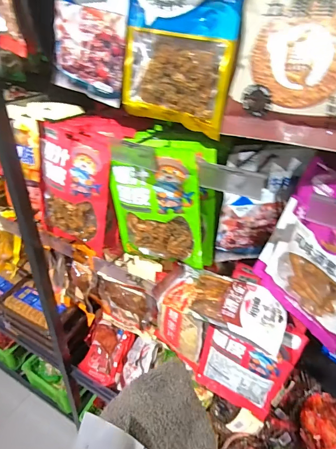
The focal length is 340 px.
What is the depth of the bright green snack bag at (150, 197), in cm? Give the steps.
Opposite edges: (156, 147), (156, 260)
Actual span ≈ 22.6 cm
Span in pixels = 260 − 147 = 113 px
Depth = focal length × actual span / span in pixels = 340 × 22.6 / 113 = 68.0 cm
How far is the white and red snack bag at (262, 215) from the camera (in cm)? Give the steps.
Opposite edges: (254, 145), (254, 258)
Actual span ≈ 23.6 cm
Span in pixels = 258 − 145 = 113 px
Depth = focal length × actual span / span in pixels = 340 × 23.6 / 113 = 71.0 cm
